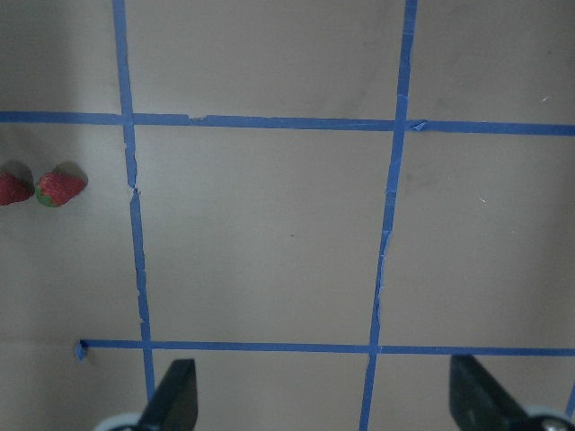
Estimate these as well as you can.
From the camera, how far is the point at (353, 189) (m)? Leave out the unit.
0.393
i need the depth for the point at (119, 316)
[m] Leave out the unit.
0.435
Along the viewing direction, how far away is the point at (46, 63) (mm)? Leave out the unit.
356
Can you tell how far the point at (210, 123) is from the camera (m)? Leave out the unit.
0.373
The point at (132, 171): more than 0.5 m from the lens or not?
No
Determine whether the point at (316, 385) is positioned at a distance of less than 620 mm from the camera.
Yes
